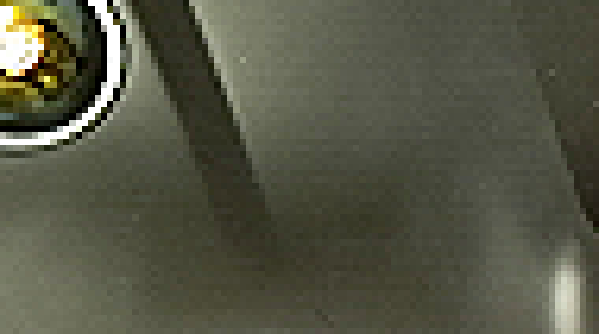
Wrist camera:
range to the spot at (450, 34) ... 21.4 cm.
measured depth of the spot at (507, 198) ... 21.6 cm.
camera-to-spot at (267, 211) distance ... 19.0 cm.
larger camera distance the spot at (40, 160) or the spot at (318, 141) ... The spot at (318, 141).
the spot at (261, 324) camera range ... 18.7 cm.
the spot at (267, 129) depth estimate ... 19.2 cm.
